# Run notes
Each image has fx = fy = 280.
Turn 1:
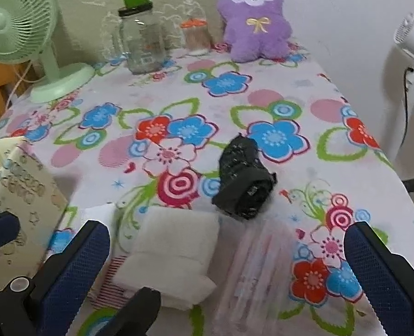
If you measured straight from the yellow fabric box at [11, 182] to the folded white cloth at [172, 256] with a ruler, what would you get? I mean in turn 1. That's roughly 15.4 cm.
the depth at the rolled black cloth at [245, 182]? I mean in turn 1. Its depth is about 22.5 cm.
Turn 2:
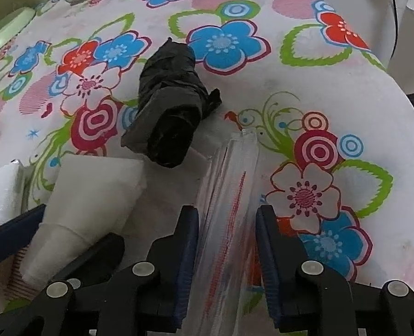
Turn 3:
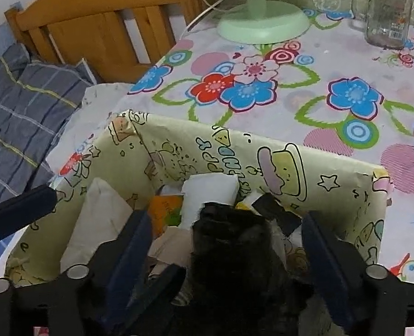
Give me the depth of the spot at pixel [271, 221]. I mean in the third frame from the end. 24.5 cm, roughly.
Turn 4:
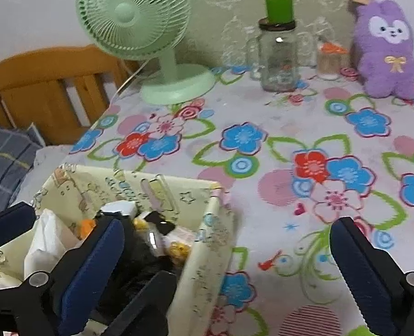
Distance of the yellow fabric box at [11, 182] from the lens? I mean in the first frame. It's 20.7 cm away.
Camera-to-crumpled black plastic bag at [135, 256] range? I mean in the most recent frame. Its depth is about 20.2 cm.
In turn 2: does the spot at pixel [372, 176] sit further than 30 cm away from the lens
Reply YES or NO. NO
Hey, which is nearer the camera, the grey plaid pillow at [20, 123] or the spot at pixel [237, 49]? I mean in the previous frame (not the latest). The spot at pixel [237, 49] sits closer.
